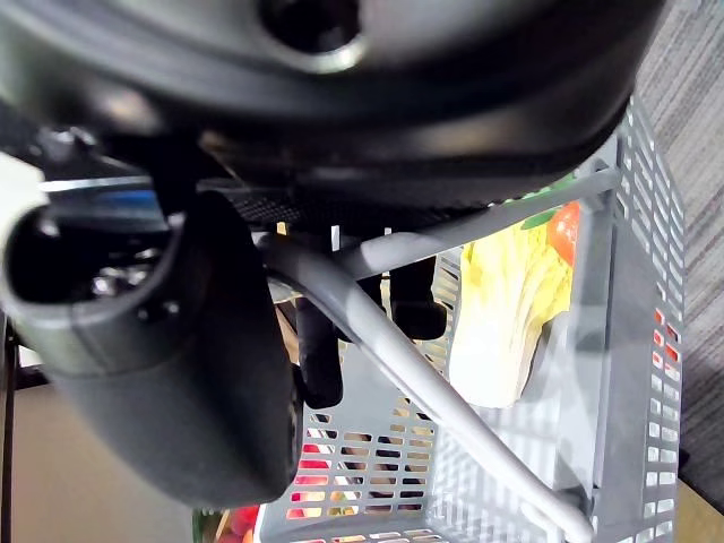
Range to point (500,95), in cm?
4.4 centimeters
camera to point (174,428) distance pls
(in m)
0.052 meters
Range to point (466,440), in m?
0.089 meters
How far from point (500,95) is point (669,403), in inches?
9.0 inches
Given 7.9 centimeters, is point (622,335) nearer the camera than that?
nope
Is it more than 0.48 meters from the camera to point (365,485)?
nope
